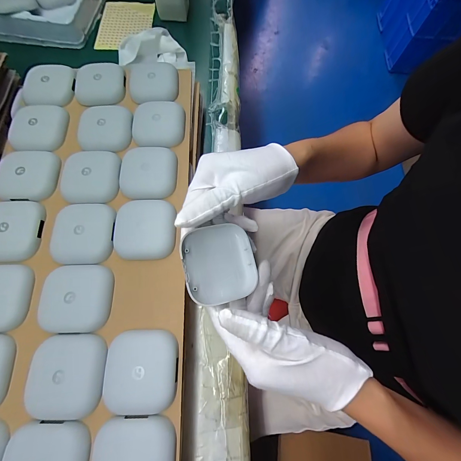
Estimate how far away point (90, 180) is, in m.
0.278
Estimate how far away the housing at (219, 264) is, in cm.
22.6
